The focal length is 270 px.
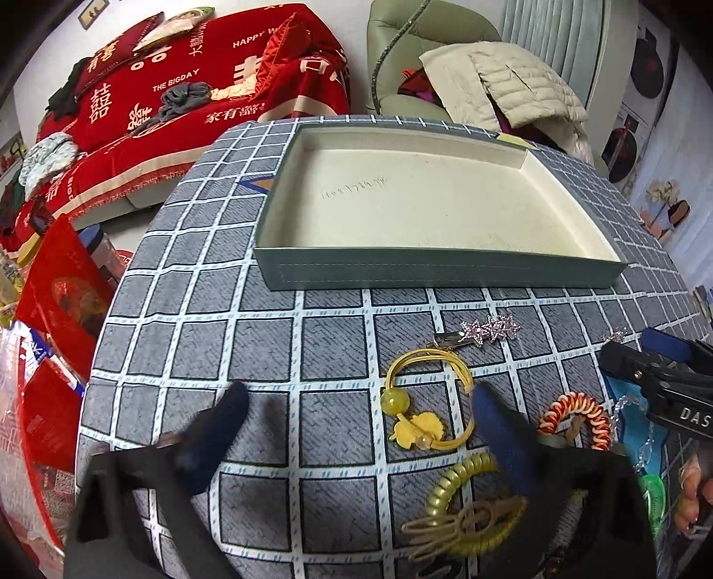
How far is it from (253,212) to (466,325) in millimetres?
183

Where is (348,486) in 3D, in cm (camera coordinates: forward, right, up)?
(10.2, -0.5, -8.0)

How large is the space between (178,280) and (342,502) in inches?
6.79

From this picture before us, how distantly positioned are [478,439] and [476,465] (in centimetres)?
1.5

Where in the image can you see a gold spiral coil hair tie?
(459,495)

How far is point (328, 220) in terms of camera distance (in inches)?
7.83

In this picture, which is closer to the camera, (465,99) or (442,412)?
(442,412)

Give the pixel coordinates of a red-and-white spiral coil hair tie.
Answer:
[577, 421]

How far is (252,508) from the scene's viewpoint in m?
0.09

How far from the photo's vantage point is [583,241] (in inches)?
8.13

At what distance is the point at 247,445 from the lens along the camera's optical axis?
0.11 m

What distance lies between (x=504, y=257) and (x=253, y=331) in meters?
0.15

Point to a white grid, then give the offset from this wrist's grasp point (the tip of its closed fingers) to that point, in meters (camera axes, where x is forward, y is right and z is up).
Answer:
[296, 338], offset (0.013, -0.034, 0.017)

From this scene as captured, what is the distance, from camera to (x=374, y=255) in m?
0.14

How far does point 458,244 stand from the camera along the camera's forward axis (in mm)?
190

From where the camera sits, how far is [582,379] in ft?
0.43

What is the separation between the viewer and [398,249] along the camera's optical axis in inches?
5.31

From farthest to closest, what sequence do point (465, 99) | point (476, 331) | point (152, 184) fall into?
point (152, 184), point (465, 99), point (476, 331)

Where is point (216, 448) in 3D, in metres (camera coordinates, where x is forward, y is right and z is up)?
(0.074, -0.048, -0.048)

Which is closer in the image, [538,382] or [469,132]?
[538,382]
